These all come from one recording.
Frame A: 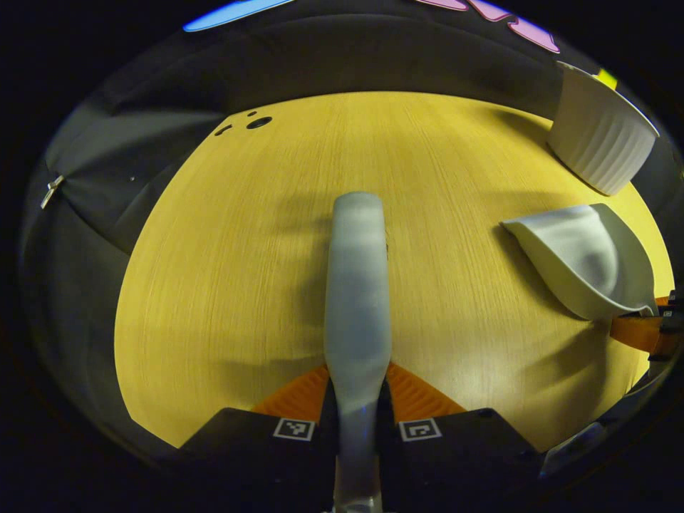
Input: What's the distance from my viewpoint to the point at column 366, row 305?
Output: Roughly 114 mm.
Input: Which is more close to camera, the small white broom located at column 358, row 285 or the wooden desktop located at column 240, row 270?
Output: The small white broom.
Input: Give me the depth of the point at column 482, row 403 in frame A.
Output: Roughly 115 mm.
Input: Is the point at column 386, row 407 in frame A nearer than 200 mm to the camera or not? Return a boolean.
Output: True
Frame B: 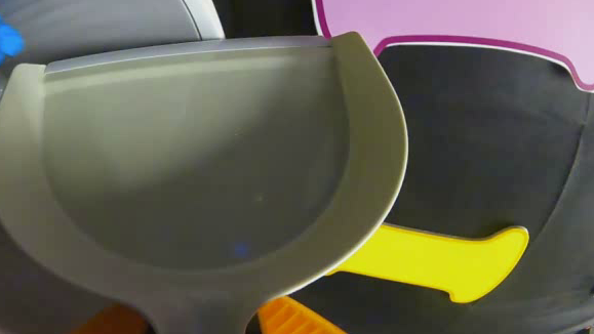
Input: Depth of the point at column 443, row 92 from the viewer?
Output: Roughly 279 mm.
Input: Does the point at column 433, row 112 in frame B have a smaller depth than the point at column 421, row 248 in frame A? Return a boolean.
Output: False
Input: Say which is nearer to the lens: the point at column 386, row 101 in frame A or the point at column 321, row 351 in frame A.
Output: The point at column 321, row 351 in frame A.
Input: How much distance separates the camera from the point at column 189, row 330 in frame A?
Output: Roughly 177 mm.
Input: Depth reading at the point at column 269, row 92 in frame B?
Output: Roughly 173 mm.
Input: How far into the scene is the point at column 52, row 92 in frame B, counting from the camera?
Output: Roughly 141 mm.
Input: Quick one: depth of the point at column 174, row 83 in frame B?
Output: Roughly 160 mm.
